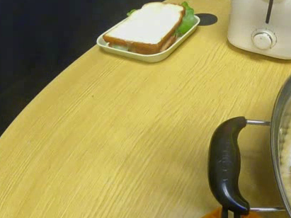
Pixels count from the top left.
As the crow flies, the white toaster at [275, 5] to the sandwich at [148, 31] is 17.7 centimetres.
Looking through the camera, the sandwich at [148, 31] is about 31.5 centimetres away.
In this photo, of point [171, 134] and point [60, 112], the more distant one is point [60, 112].
